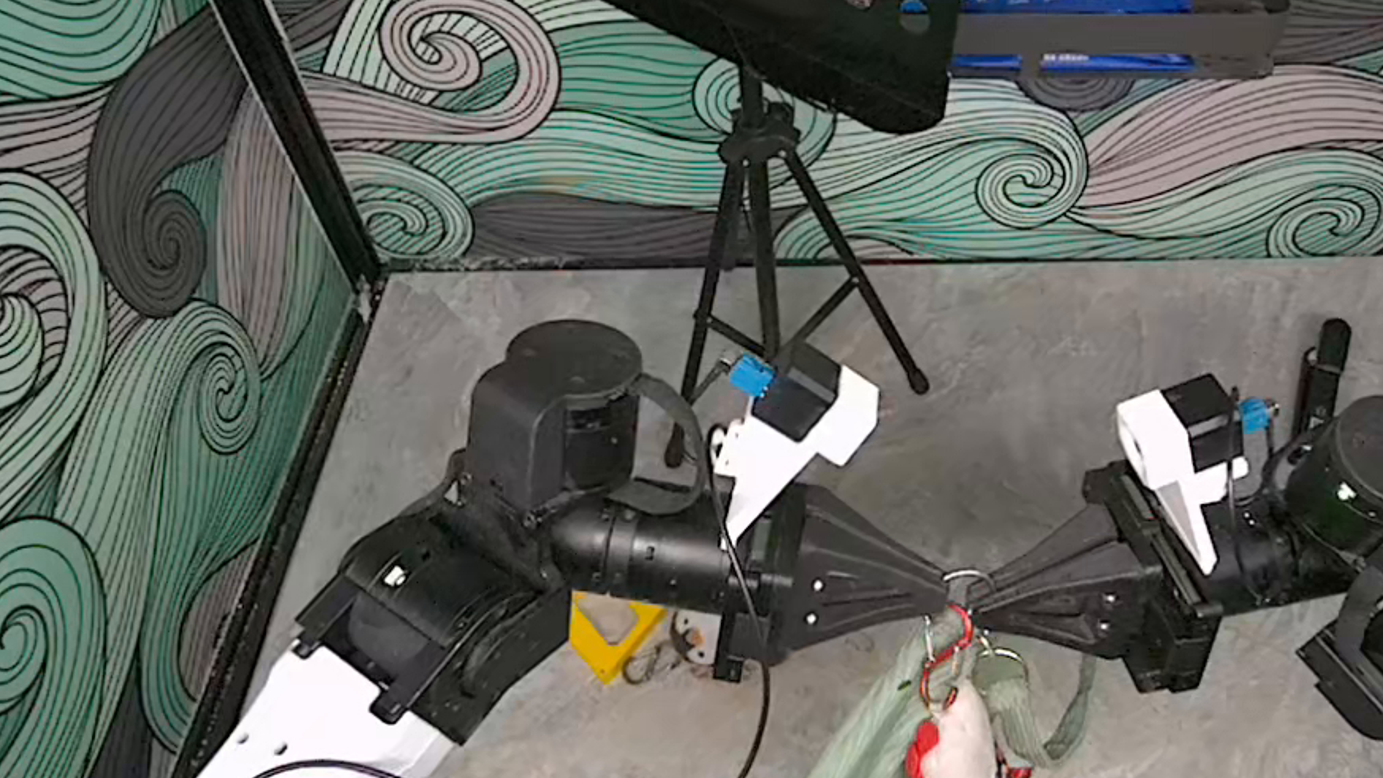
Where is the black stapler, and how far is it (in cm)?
(1325, 363), 110.4 cm
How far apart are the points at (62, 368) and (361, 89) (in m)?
0.412
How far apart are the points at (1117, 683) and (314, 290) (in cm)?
87.5
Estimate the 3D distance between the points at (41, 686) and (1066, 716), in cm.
69.3
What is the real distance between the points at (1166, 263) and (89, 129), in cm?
99.2
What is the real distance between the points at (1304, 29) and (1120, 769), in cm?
67.6
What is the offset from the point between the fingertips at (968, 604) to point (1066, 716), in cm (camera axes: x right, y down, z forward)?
7.6, 10.4, 15.9
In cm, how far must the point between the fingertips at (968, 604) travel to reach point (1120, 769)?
41.6
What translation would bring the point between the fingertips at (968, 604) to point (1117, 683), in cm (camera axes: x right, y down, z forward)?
15.7, 14.5, 37.7
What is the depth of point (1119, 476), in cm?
57.7
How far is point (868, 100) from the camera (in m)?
0.744
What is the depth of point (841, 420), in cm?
48.3
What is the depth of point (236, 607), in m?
1.031
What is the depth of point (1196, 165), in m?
1.182
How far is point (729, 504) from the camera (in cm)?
51.7
